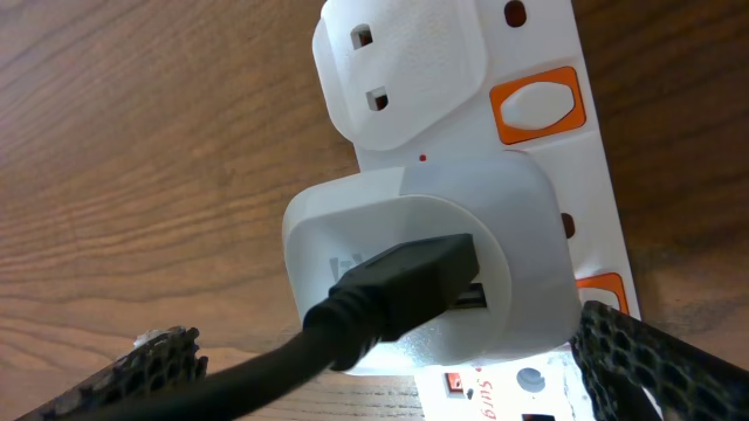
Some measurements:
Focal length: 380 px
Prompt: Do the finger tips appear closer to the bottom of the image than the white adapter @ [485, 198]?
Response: yes

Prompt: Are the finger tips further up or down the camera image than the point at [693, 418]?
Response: up

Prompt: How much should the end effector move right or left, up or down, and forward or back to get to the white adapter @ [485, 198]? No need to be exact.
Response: right by 22 millimeters; up by 42 millimeters; back by 3 millimeters

